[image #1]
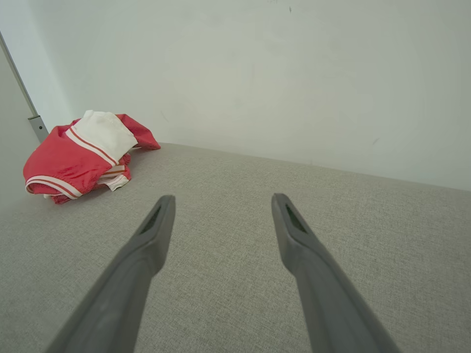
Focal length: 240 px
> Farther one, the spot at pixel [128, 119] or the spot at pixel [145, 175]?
The more distant is the spot at pixel [128, 119].
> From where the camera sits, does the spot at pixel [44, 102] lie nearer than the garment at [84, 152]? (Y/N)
N
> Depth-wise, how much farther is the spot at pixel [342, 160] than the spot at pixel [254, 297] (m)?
Roughly 0.344 m.
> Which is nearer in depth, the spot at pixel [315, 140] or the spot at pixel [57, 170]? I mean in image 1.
The spot at pixel [57, 170] sits closer.
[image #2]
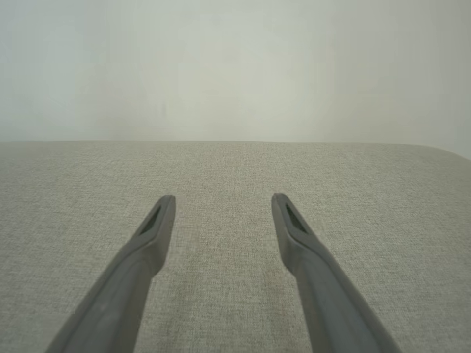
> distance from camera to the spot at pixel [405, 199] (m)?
Depth: 0.229 m.
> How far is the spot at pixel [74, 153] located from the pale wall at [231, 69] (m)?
Around 0.300 m, point to point.
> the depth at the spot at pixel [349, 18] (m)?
The camera is 0.416 m from the spot at pixel [349, 18].
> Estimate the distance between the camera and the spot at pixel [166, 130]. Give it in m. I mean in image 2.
I'd say 0.513 m.
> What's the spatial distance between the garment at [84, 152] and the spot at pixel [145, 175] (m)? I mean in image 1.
They're about 0.099 m apart.
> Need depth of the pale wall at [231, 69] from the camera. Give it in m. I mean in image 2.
Its depth is about 0.455 m.
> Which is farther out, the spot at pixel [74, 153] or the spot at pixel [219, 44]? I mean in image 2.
I think the spot at pixel [219, 44].
